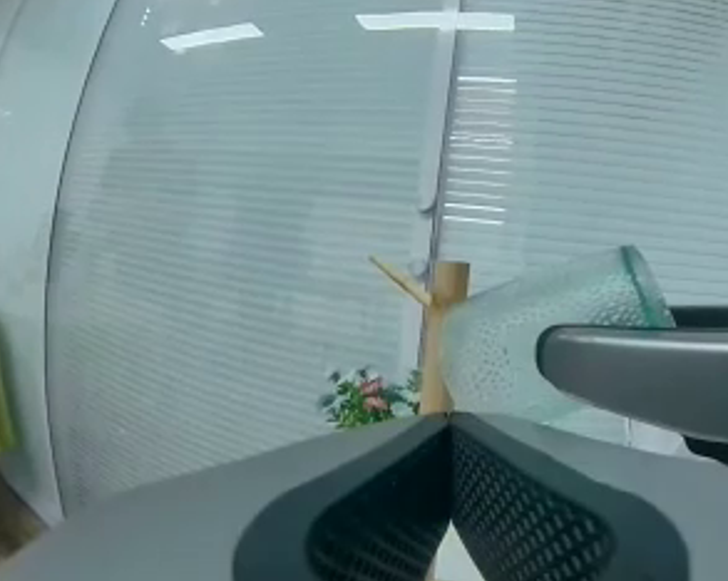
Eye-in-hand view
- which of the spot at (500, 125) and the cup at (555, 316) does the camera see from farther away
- the spot at (500, 125)
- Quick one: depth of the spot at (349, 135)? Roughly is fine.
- 66 cm
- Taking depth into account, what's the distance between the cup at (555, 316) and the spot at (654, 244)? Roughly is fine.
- 53 cm
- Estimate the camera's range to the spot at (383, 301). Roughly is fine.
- 65 cm
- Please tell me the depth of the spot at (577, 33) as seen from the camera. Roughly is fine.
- 50 cm
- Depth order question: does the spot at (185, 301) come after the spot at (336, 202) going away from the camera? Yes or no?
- yes
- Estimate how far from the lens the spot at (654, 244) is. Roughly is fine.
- 49 cm
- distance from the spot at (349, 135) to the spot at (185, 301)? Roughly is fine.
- 49 cm
